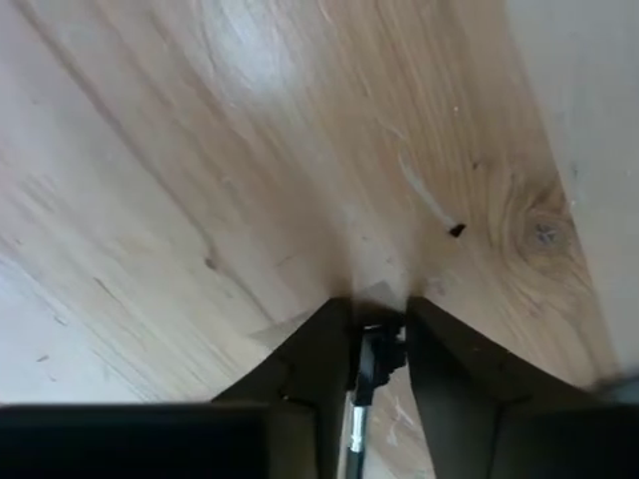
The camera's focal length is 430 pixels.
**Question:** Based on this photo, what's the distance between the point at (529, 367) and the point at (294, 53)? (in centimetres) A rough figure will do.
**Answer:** About 7 centimetres

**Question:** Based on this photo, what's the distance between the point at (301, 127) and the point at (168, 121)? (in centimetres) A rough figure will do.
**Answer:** About 3 centimetres

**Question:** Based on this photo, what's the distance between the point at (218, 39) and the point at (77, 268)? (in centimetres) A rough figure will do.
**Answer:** About 7 centimetres

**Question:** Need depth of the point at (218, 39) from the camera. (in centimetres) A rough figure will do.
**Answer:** About 8 centimetres

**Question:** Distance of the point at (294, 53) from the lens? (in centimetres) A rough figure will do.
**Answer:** About 8 centimetres

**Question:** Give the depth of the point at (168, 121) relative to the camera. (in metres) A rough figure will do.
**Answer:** About 0.09 metres

